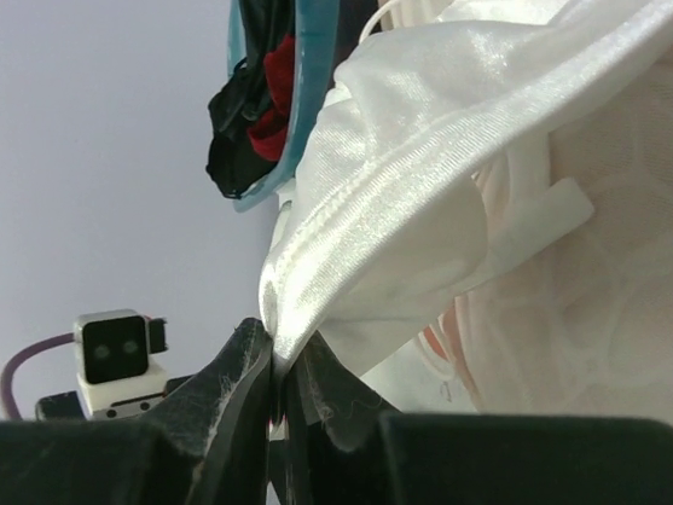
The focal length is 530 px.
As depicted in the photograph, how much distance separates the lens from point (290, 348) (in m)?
0.11

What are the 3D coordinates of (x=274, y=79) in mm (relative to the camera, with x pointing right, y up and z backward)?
(-42, 117, -355)

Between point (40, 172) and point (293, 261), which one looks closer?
point (293, 261)

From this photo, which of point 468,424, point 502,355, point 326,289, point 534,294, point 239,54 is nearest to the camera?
point 468,424

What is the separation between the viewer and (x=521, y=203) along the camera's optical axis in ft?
0.70

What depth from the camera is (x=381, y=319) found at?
15.5 centimetres

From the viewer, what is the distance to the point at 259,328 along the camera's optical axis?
0.13 meters

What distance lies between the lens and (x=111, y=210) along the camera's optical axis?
745 mm

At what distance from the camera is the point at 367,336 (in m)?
0.15

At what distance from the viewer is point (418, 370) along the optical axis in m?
0.35

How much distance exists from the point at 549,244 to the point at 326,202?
0.12m

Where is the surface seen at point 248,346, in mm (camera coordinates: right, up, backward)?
(-20, -21, -115)

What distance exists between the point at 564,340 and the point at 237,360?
0.16m

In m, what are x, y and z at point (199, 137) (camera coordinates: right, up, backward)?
(-0.209, 0.176, -0.788)

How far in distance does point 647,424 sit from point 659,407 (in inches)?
6.62

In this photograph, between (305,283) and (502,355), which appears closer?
(305,283)

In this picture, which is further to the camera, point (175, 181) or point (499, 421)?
point (175, 181)

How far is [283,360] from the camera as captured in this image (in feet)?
0.37

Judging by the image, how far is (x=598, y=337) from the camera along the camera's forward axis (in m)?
0.20

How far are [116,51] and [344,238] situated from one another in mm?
769

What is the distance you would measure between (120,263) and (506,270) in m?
0.64

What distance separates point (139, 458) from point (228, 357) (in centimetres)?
7.1

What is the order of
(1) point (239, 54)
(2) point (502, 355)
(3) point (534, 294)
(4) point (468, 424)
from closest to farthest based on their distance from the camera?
(4) point (468, 424) → (3) point (534, 294) → (2) point (502, 355) → (1) point (239, 54)
